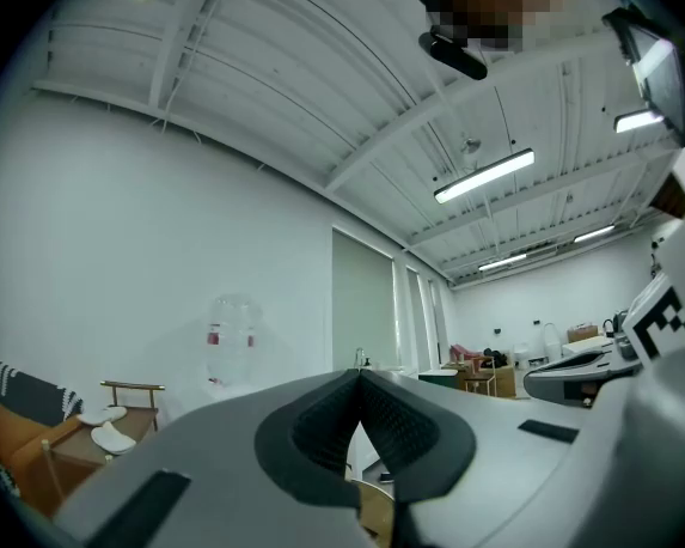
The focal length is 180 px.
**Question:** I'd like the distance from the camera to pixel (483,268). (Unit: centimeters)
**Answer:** 347 centimeters.

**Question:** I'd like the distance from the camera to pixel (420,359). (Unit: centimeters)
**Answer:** 276 centimeters.

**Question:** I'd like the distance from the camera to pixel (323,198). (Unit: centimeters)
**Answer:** 216 centimeters.

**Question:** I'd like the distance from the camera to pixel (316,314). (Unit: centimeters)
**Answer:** 161 centimeters.

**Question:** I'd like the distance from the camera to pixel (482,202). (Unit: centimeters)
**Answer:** 215 centimeters.

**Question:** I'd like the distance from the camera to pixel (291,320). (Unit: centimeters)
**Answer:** 143 centimeters.

